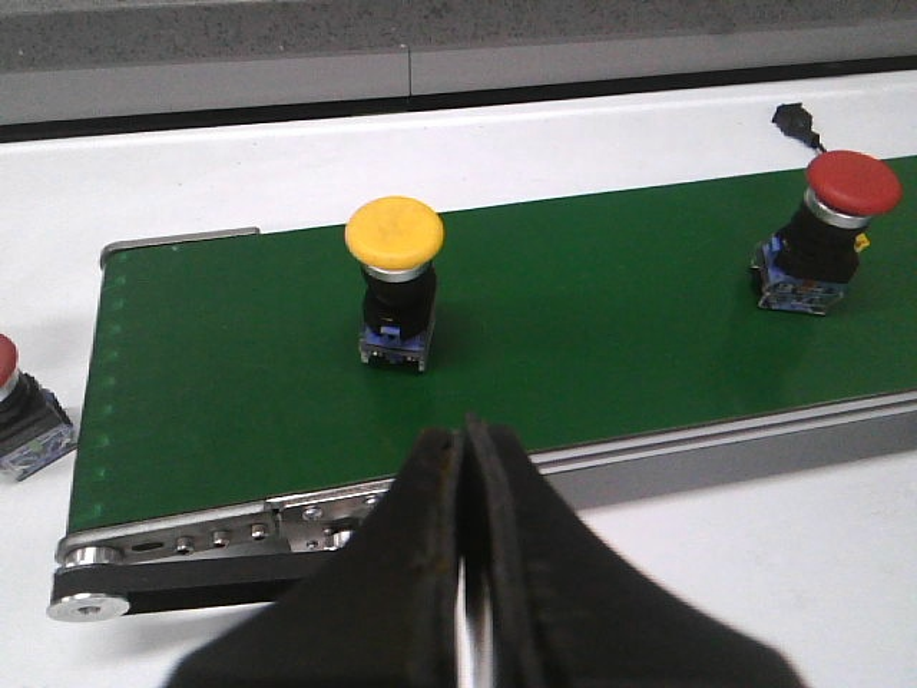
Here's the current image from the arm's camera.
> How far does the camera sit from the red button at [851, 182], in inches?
11.5 in or so.
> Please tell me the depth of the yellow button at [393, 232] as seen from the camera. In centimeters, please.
I'd estimate 25.8 cm.
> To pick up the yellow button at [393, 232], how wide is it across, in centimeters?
Around 3.6 cm across.
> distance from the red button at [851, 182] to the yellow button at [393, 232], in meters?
approx 0.190 m
